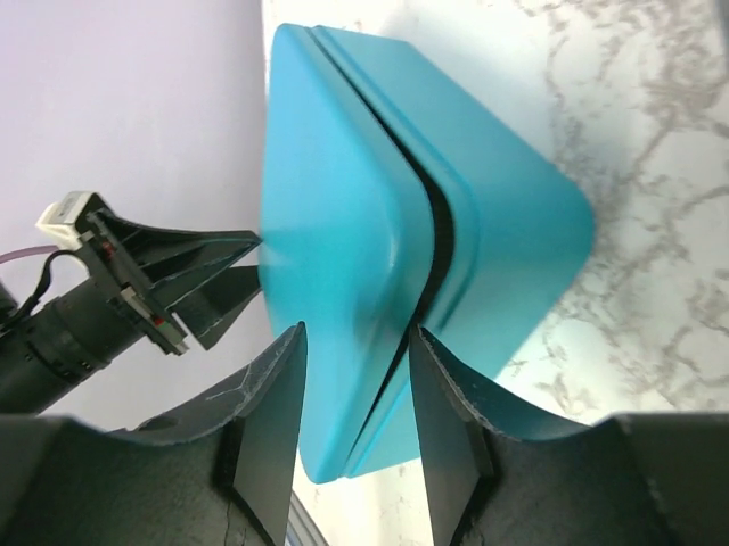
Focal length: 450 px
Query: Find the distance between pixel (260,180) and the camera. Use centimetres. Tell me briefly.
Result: Depth: 56.9 centimeters.
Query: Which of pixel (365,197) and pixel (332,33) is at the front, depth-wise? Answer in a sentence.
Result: Pixel (365,197) is closer.
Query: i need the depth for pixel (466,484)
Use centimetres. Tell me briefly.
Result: Looks like 6.9 centimeters.
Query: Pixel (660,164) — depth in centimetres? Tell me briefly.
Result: Roughly 13.5 centimeters.
